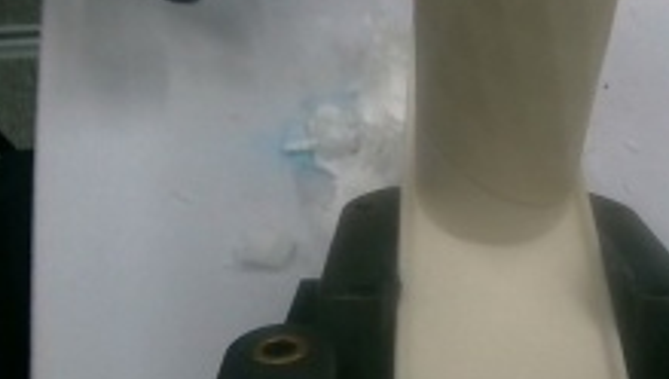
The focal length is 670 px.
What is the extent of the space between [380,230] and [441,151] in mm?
14

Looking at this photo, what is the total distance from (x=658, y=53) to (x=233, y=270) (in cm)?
21.8

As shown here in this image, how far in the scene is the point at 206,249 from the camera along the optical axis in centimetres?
21.6

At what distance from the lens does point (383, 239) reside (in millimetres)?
93

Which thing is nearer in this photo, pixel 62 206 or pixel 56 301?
pixel 56 301

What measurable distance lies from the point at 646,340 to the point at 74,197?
0.646ft

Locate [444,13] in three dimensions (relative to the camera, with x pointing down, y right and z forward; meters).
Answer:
(-0.021, 0.013, 0.081)

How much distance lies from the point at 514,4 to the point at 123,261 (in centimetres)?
16.8

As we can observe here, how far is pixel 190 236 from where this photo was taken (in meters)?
0.220

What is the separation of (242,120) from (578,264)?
184 mm

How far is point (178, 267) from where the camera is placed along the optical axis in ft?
0.695

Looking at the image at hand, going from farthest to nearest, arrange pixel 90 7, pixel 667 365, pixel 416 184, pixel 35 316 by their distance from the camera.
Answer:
pixel 90 7 > pixel 35 316 > pixel 416 184 > pixel 667 365

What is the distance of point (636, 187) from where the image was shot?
0.239 meters

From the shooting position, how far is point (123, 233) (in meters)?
0.220

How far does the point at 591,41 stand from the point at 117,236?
0.573ft

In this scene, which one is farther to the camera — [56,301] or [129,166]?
[129,166]

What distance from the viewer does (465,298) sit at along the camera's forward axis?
8.5 cm

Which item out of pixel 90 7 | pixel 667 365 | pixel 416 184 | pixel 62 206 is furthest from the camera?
pixel 90 7

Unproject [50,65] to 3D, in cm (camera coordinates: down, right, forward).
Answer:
(-4.6, -10.6, 27.1)

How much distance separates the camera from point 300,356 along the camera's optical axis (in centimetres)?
7.1

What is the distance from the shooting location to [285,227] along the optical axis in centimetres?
22.3

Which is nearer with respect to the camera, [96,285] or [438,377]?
[438,377]

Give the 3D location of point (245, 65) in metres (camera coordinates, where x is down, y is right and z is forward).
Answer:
(-0.049, -0.034, 0.274)
